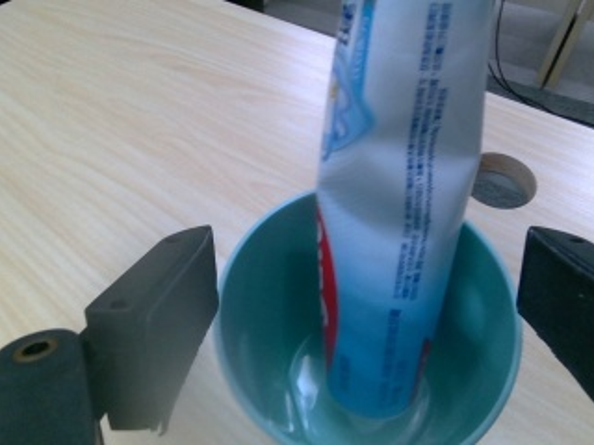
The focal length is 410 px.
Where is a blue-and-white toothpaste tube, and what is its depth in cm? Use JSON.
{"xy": [407, 86], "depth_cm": 10.3}
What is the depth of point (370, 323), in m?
0.13
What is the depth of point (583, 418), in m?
0.18
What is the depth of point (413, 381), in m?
0.14
